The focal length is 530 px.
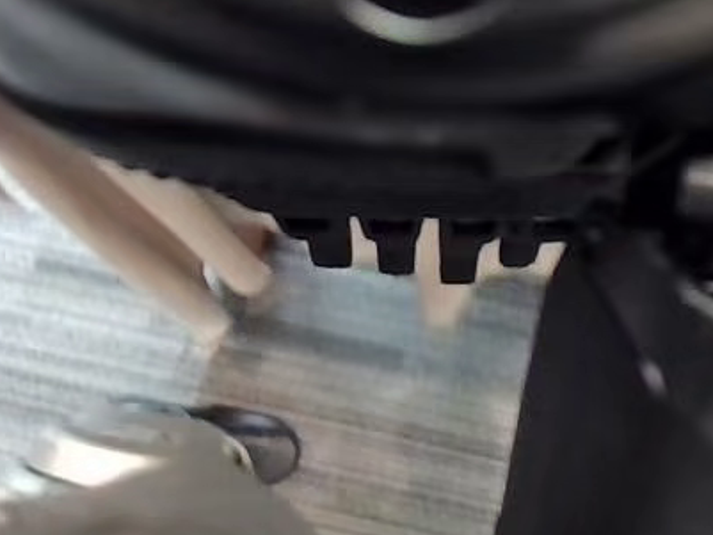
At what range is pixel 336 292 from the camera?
23.34 inches

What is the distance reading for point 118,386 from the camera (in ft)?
1.987

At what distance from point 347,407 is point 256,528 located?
1.279 ft

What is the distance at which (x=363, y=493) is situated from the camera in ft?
1.817

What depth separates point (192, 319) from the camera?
0.572m

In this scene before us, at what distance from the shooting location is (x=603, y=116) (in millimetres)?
49

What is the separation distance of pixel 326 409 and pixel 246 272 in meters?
0.167

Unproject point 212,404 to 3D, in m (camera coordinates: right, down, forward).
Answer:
(-0.152, 0.148, 0.589)

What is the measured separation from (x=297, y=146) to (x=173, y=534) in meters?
0.169

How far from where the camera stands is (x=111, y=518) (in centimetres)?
18.6

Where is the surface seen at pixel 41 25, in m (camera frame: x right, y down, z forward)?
(-0.027, -0.021, 0.052)

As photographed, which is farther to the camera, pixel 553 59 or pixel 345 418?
pixel 345 418

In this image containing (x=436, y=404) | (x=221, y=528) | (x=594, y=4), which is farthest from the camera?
(x=436, y=404)

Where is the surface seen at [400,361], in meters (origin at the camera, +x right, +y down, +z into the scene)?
(0.049, 0.104, 0.573)

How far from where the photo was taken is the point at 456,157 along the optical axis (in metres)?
0.054

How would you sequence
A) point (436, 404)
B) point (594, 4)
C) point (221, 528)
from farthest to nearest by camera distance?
point (436, 404), point (221, 528), point (594, 4)

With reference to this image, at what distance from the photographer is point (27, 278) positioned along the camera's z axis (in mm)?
642

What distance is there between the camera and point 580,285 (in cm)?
5.7

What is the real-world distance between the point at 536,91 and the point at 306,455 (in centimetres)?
56.6

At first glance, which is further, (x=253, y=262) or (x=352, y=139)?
(x=253, y=262)

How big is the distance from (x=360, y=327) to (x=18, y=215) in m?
0.407

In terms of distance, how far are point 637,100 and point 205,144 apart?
0.044m

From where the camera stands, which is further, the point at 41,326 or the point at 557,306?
the point at 41,326
